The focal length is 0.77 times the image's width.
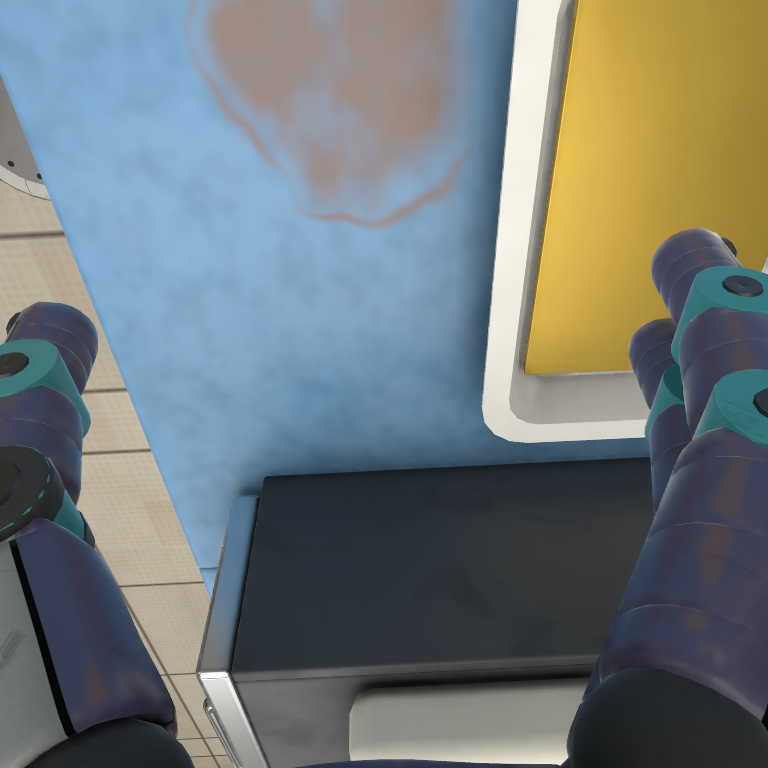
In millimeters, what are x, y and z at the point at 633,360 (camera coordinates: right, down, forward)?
(50, -5, 120)

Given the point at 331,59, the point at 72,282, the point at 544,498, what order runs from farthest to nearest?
the point at 72,282
the point at 544,498
the point at 331,59

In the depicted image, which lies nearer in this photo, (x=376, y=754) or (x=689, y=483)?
(x=689, y=483)

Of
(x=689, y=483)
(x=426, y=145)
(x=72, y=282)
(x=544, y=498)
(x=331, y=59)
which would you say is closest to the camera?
(x=689, y=483)

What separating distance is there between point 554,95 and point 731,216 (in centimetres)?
9.4

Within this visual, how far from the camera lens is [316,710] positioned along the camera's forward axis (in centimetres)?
28.1

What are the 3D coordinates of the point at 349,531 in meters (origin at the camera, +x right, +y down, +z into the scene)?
(-0.018, 0.077, 0.312)

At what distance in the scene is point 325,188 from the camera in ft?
0.792

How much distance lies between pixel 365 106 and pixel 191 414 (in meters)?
0.178

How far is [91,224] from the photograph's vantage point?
0.815 feet

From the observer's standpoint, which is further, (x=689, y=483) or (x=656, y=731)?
(x=689, y=483)

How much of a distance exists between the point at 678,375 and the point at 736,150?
0.573 ft

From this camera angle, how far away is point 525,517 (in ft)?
1.033

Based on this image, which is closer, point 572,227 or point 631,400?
point 572,227

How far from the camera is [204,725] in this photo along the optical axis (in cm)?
259.4

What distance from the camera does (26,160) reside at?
847 millimetres

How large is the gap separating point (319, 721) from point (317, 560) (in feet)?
0.247

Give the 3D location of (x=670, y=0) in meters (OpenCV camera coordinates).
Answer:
(0.095, -0.127, 0.199)

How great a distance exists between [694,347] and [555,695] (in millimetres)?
219

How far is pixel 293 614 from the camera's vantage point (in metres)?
0.277

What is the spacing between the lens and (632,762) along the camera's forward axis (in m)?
0.044

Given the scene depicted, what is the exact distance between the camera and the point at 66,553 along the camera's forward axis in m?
0.070

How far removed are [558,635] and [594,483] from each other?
0.096 m
